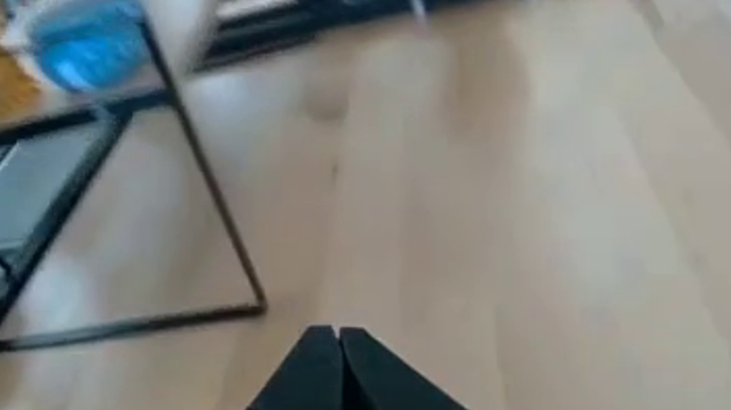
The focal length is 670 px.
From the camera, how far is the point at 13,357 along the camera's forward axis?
405 mm

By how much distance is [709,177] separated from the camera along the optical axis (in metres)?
0.397

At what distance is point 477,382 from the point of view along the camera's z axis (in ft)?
1.033

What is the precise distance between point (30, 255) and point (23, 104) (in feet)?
0.662

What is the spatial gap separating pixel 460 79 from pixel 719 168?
0.717 ft

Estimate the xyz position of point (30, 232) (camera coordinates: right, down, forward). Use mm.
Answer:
(-272, 22, 513)

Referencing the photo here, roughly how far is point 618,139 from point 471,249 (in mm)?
129

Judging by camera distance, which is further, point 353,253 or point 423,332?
point 353,253

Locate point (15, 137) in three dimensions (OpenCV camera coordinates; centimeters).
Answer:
(-17.7, -3.5, 32.2)

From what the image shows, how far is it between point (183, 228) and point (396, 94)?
0.696ft

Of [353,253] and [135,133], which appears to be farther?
[135,133]

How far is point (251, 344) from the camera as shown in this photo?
366mm

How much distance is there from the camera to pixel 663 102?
46.8cm

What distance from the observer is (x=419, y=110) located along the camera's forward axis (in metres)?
0.538

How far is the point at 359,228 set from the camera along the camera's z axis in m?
0.432

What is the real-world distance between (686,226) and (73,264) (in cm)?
39.9

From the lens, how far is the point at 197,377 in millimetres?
353

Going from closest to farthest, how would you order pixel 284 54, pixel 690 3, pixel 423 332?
pixel 423 332
pixel 690 3
pixel 284 54

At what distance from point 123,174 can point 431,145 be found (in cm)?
27.4

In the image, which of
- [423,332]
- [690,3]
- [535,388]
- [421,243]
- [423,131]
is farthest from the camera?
[690,3]

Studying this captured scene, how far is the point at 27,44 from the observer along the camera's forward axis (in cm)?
30.1

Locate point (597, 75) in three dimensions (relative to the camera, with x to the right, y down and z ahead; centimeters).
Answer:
(16.5, -9.3, 51.6)

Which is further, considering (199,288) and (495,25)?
(495,25)
